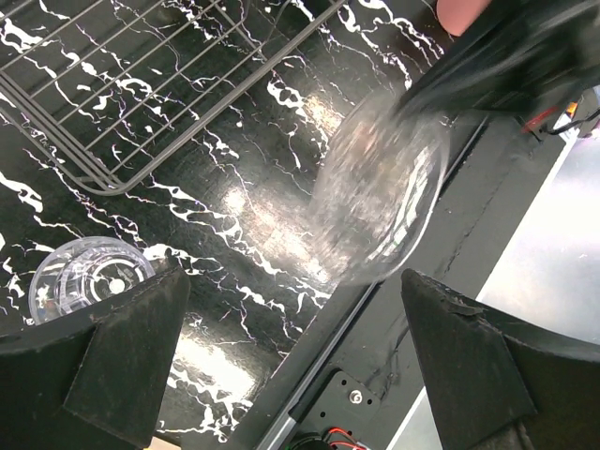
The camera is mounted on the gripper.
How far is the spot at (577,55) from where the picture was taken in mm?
Close to 187 millimetres.

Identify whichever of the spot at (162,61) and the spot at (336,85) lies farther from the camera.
I'd go with the spot at (336,85).

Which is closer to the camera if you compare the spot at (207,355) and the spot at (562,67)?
Going with the spot at (562,67).

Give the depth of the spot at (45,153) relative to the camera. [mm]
Around 330 millimetres.

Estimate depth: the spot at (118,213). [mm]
It's about 347 millimetres away.

